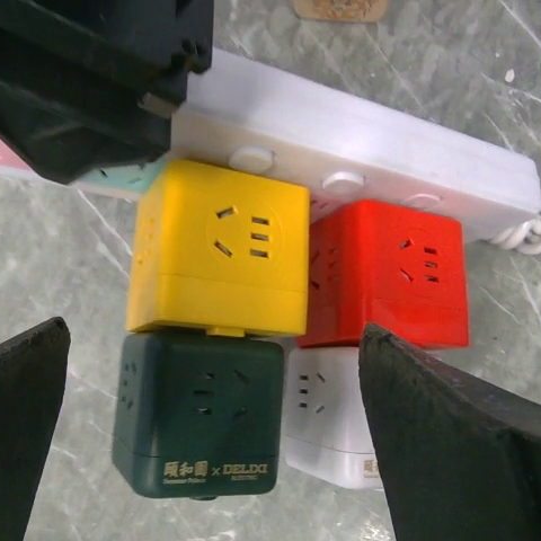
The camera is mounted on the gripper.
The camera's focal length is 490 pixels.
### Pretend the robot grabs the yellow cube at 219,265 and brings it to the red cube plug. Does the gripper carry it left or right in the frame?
Right.

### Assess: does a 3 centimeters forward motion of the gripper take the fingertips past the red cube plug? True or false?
False.

